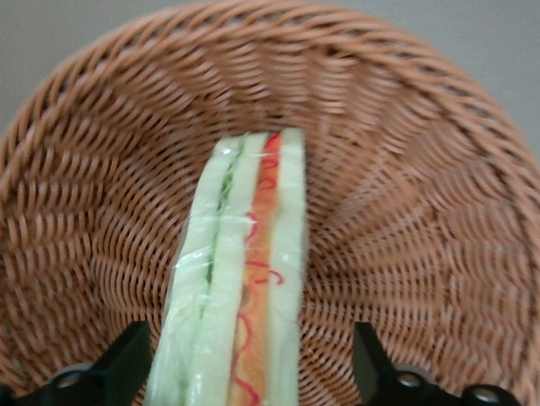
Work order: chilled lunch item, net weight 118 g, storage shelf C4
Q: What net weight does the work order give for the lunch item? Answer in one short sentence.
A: The net weight given is 118 g.
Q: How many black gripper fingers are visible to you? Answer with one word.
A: Two
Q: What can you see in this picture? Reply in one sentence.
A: A sandwich in clear wrapping, with layers of white bread and green and orange-red fillings, lies in a round brown wicker basket, with two black gripper fingers at the bottom edge.
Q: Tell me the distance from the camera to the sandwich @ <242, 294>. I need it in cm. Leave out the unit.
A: 13.3
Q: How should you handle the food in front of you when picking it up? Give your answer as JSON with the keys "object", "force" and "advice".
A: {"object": "wrapped sandwich", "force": "gentle", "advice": "Close the fingers slowly on both sides and lift without squashing the soft bread or tearing the clear wrapping."}
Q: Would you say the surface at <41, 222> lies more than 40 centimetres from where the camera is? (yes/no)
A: No.
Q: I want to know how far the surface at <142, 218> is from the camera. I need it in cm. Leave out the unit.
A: 22.2
